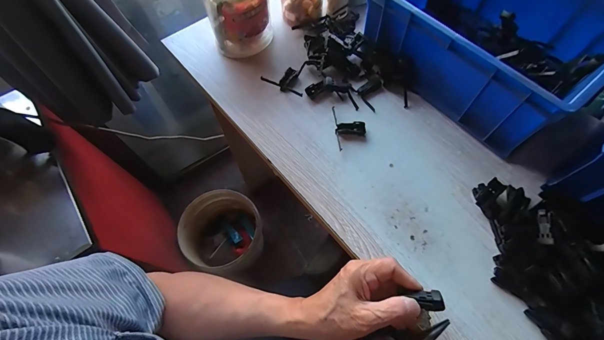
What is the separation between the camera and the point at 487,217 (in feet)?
1.327

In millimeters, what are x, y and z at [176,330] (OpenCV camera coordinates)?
(-149, 189, 340)

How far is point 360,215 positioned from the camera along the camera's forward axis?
41.6 centimetres

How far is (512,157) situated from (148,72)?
0.707 meters

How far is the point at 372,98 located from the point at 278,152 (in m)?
0.197

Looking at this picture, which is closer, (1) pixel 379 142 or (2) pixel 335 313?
(2) pixel 335 313

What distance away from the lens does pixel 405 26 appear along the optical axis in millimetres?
445

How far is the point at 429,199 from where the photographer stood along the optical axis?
0.423 meters

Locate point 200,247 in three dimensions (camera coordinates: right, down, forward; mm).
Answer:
(-361, 275, 1026)

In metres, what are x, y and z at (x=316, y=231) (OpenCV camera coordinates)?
(0.057, 0.245, 1.152)

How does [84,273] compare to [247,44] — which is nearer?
[84,273]

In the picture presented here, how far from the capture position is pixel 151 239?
1.024 m

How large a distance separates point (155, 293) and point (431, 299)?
1.047ft

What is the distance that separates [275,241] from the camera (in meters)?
1.158

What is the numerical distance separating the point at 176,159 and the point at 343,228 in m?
0.974

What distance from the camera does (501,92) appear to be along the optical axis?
0.389 m

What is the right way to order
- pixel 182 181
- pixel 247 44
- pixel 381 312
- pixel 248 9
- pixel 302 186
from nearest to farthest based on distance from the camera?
1. pixel 381 312
2. pixel 302 186
3. pixel 248 9
4. pixel 247 44
5. pixel 182 181

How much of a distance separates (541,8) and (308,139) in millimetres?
469

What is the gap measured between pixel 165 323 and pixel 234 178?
98.6 centimetres

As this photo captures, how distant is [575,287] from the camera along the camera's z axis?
337 mm

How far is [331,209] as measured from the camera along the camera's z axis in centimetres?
42.1

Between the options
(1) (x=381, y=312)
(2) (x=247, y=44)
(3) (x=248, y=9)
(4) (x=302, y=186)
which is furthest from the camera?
(2) (x=247, y=44)
